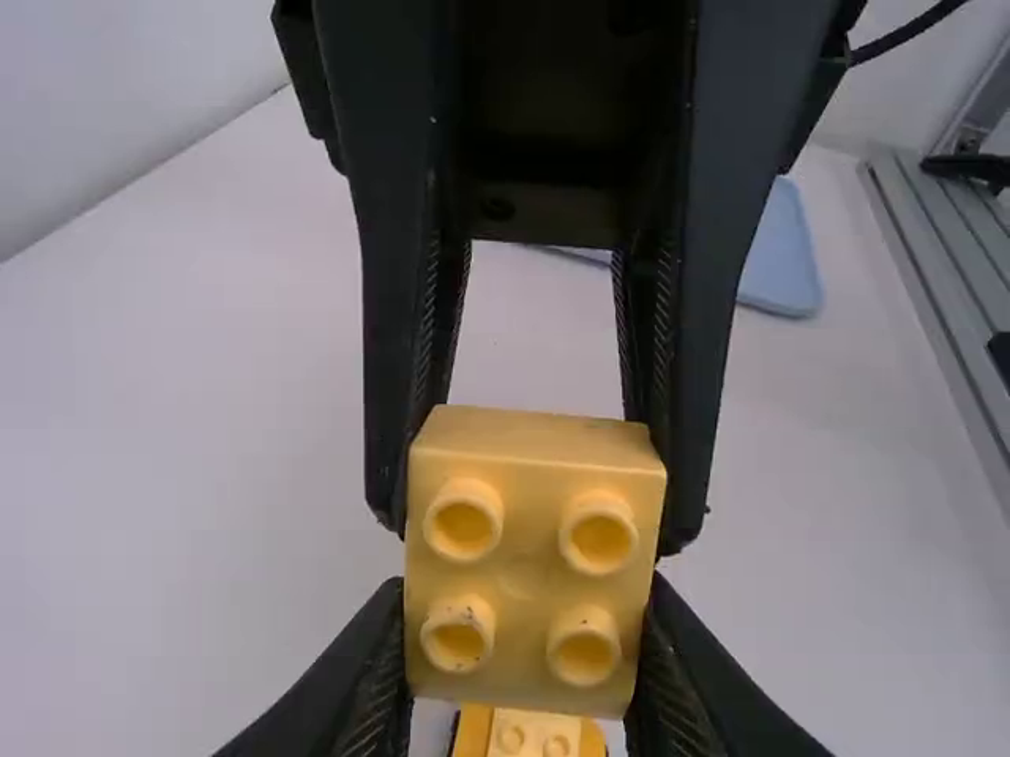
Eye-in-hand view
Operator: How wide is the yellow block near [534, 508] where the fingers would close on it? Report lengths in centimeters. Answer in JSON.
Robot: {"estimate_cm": 3.1}
